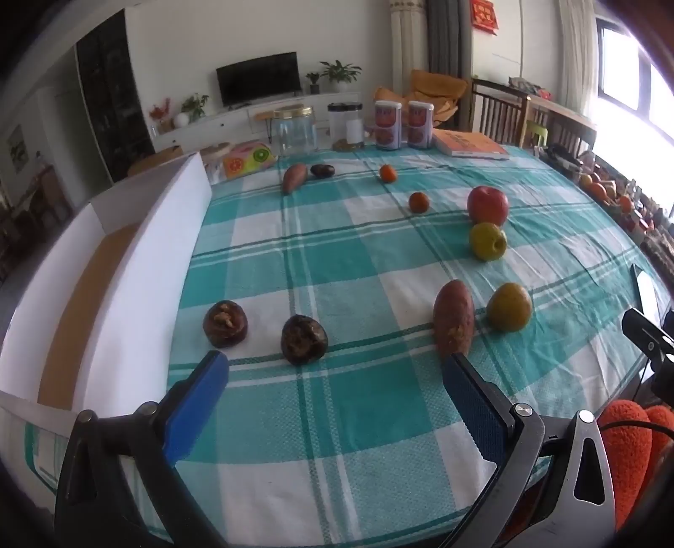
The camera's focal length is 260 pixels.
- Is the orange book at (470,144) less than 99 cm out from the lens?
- Yes
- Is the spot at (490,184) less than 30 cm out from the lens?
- No
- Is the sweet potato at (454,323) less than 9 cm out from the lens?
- No
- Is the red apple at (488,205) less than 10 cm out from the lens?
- No
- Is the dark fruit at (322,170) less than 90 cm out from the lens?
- Yes
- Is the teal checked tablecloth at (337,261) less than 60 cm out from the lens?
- Yes
